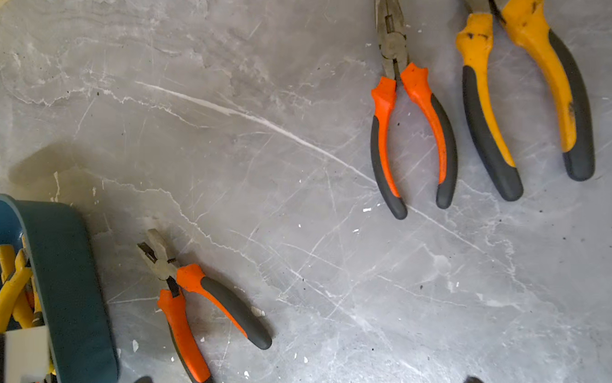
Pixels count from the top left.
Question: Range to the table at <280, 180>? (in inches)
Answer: approximately 10.4 inches

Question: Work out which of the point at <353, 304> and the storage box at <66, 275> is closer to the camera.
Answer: the point at <353, 304>

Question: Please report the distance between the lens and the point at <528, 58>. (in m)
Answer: approximately 0.206 meters

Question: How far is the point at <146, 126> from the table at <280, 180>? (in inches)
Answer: approximately 6.4 inches

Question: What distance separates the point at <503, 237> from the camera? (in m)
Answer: approximately 0.208 meters

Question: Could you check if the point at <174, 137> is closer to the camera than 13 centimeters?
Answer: no

